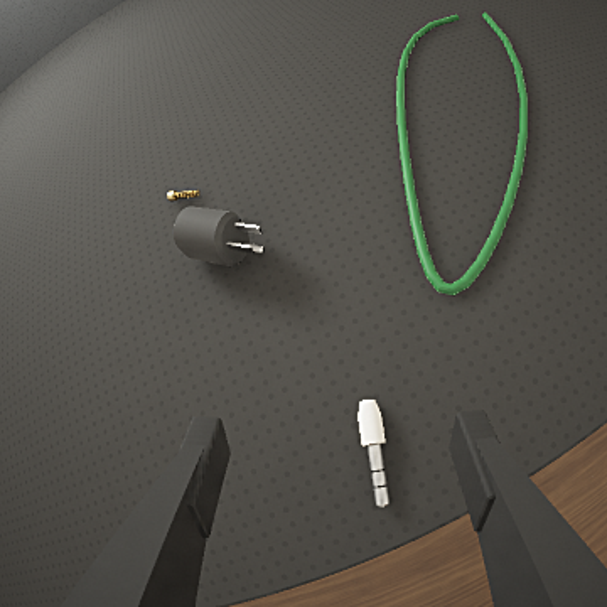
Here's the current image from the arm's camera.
To be aimed dead at the plug near <375, 447>, I should move in my camera view down.
The bolt lies to the gripper's left.
Laterally, the plug near <375, 447> lies away from the gripper tips by 1.7 centimeters to the right.
In the left-right direction, the plug near <214, 236> is displaced from the claw by 6.5 centimeters to the left.
The end effector reaches pixel <37, 474> with its fingertips after moving 21.5 centimeters to the left, 11.2 centimeters down and 5.0 centimeters forward.
